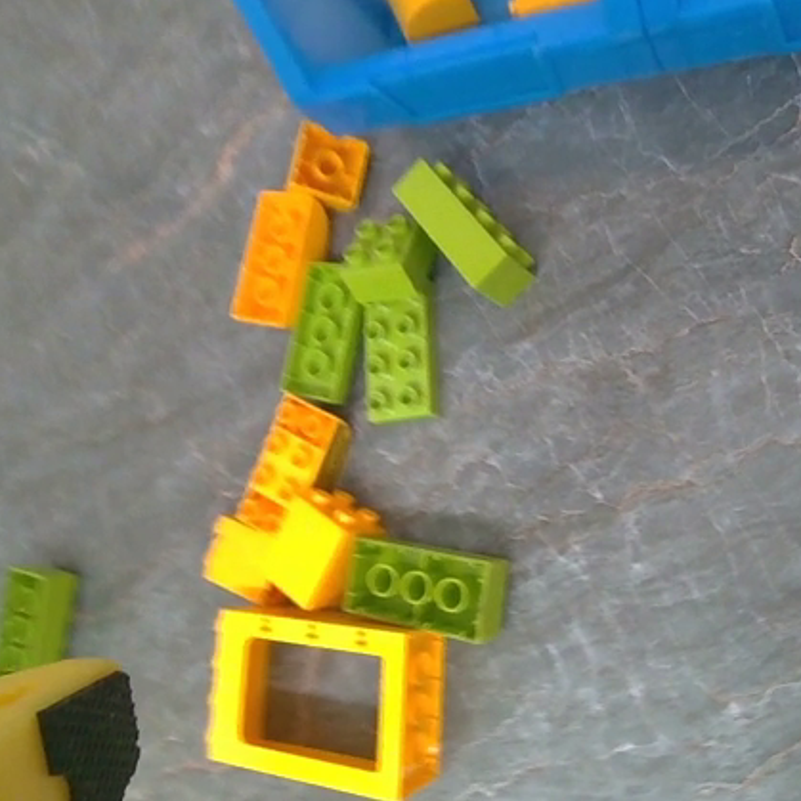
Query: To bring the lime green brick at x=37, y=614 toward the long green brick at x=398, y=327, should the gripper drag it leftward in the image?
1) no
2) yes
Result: 1
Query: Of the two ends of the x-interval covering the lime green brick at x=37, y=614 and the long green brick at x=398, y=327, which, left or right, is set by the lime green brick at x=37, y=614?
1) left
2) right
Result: 1
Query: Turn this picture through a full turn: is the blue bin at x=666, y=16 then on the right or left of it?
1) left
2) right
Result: 2
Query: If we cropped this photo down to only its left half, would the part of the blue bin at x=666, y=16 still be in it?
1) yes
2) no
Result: 2
